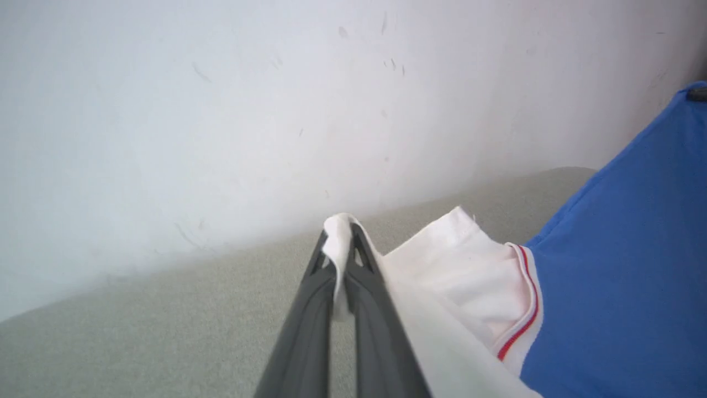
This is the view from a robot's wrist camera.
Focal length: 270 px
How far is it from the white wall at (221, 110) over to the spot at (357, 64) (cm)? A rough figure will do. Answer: Close to 21 cm.
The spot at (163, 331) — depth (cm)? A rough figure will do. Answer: Its depth is about 30 cm.
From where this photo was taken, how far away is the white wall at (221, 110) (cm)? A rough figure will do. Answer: 38 cm or so.
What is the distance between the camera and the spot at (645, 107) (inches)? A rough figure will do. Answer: Approximately 25 in.
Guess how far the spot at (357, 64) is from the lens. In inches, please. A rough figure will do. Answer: It's 16 in away.
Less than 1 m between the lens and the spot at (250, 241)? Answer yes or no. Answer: Yes.
